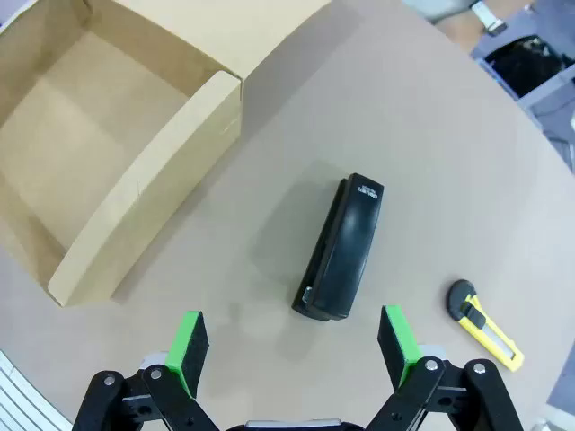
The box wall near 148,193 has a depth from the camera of 18.2 cm.
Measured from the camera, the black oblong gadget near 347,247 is 22.9 cm away.
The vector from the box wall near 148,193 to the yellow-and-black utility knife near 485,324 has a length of 31.9 cm.
